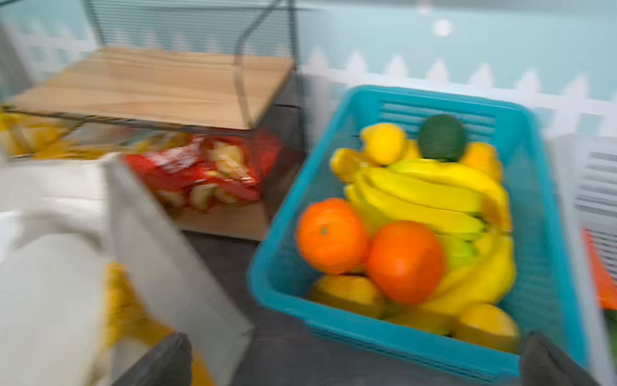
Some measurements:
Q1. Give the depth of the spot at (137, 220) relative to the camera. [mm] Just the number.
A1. 245

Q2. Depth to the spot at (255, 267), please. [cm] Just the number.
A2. 33

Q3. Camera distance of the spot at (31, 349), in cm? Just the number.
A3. 20

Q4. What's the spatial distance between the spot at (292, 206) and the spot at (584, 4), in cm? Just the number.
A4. 40

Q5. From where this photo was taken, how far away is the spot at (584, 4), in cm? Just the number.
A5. 37

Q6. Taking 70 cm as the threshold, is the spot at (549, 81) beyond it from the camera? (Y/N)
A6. N

